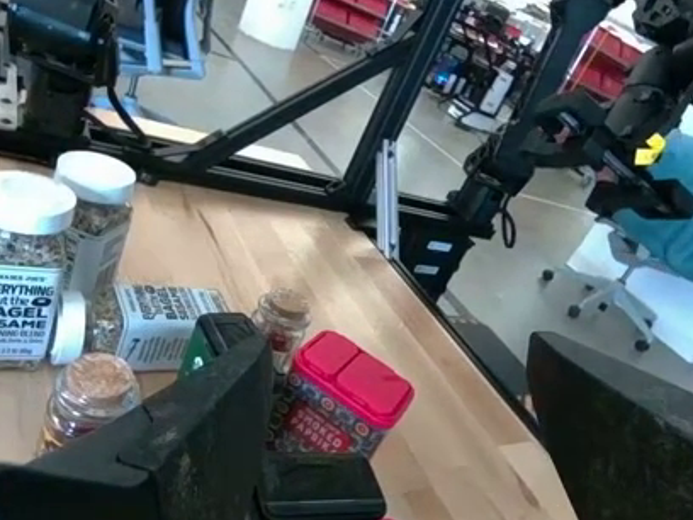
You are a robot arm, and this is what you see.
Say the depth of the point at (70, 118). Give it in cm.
51.6

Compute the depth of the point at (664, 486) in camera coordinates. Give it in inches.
2.6

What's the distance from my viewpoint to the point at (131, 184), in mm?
336

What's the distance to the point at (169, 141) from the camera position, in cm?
62.6

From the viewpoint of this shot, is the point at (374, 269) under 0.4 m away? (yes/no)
no

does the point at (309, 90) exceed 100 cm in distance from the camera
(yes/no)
no

